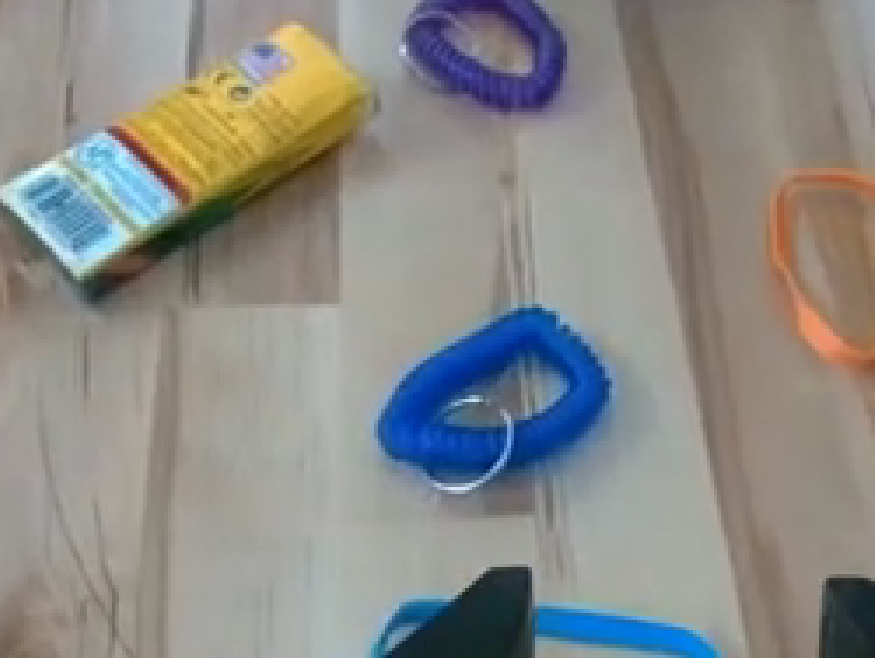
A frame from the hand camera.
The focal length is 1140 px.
[request] Along whichever side is longest, how long is the yellow packet?
[a] 16.9 cm
[b] 9.5 cm
[reply] b
[request] Looking at the yellow packet, how wide is it?
[a] 5.5 cm
[b] 2.6 cm
[c] 3.8 cm
[reply] c
[request] distance camera the yellow packet
[a] 2.7 cm
[b] 28.8 cm
[c] 6.0 cm
[d] 13.1 cm
[reply] b
